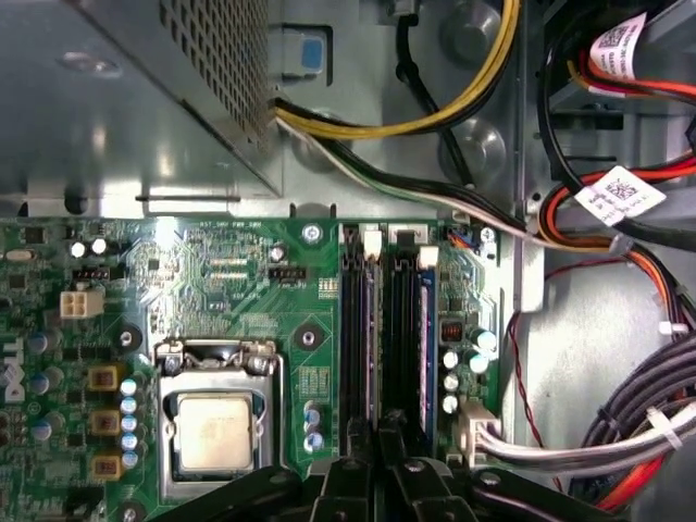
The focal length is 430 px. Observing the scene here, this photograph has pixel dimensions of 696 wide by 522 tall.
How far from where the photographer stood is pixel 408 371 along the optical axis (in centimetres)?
17.2

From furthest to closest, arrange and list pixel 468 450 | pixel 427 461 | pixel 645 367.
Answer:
pixel 468 450, pixel 645 367, pixel 427 461

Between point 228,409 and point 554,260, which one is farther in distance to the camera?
point 554,260

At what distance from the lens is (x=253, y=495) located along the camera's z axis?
0.087 meters

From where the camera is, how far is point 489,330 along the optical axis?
0.593 ft

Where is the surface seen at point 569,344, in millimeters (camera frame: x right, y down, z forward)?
(103, 36, 199)

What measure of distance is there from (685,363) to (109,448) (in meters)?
0.211

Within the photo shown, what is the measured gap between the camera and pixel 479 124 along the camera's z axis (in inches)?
7.46

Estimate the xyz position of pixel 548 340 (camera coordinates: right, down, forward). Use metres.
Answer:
(0.093, 0.034, 0.198)

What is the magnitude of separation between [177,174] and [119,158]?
24 millimetres

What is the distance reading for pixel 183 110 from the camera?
6.6cm

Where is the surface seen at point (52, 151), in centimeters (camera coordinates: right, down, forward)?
(-6.6, -2.6, 9.5)

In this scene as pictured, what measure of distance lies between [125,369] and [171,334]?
23 millimetres

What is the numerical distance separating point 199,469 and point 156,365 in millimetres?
46

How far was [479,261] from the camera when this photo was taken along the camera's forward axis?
0.594ft

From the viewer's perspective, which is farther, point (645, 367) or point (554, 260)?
point (554, 260)

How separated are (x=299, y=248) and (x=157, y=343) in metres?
0.070

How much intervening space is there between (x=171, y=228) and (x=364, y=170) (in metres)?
0.083

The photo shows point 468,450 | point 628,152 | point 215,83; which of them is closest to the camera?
point 215,83

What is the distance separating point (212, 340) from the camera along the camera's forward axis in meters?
0.176

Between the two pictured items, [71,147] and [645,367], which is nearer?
[71,147]

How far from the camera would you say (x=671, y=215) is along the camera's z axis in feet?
0.345

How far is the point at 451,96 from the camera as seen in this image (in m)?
0.189
